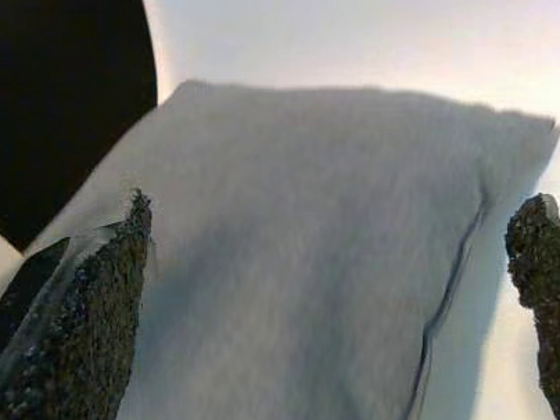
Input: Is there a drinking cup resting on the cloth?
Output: No, there is no drinking cup on the cloth.
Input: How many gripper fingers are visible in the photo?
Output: Two gripper fingers
Input: depth of the point at (437, 61)
Output: About 360 mm
Input: Compute the depth of the spot at (290, 276) in camera coordinates.
Output: About 256 mm
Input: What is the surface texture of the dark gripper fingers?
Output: Rough and bumpy
